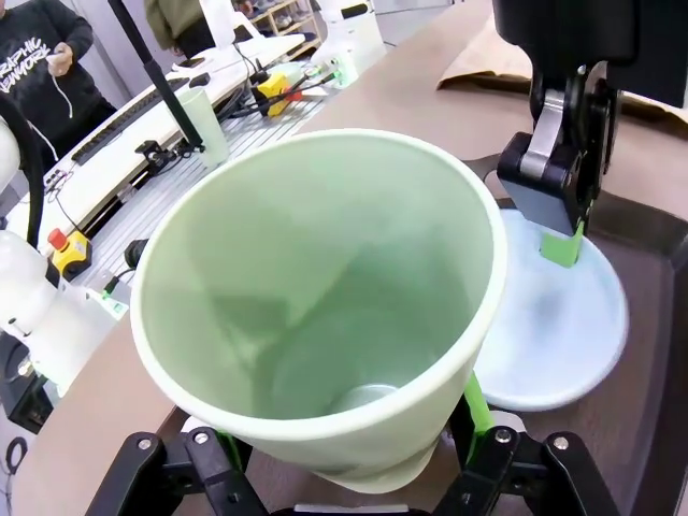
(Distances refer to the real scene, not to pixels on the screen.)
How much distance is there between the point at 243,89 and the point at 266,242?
0.873 meters

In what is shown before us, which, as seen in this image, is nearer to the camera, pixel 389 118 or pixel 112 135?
pixel 389 118

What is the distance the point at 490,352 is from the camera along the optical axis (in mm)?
187

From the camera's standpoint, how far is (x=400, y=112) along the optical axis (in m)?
0.440

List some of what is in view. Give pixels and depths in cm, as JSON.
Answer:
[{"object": "cup", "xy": [323, 289], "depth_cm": 14.9}]

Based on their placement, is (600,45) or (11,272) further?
(11,272)

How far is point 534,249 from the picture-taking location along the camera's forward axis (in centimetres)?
20.8

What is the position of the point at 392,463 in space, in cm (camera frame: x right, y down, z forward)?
(1.2, 5.5, 10.0)

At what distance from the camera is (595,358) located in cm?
15.7

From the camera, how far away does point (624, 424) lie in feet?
0.554

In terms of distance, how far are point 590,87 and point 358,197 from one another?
0.099 meters

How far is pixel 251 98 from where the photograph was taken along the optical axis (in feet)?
2.884

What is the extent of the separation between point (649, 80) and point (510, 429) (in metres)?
0.132

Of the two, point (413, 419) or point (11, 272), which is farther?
point (11, 272)

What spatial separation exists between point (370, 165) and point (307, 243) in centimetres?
3.7

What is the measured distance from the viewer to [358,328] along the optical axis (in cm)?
16.5

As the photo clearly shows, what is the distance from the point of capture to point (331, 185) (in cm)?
12.2

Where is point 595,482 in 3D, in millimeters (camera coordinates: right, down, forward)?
(59, 52, 71)
